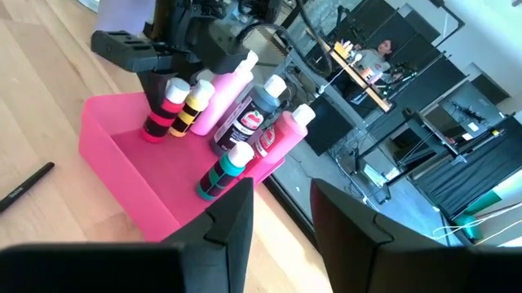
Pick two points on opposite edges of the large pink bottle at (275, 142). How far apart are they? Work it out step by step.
True span ~ 15.6 cm
Edges: (243, 177), (309, 107)
Apparent span = sqrt((309 - 243)**2 + (177 - 107)**2) = 96 px
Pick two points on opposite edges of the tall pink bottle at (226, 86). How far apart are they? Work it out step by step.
True span ~ 16.6 cm
Edges: (190, 130), (254, 53)
Apparent span = sqrt((254 - 190)**2 + (130 - 53)**2) = 100 px
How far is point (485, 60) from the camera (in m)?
4.11
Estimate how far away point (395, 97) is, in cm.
324.5
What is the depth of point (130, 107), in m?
0.33
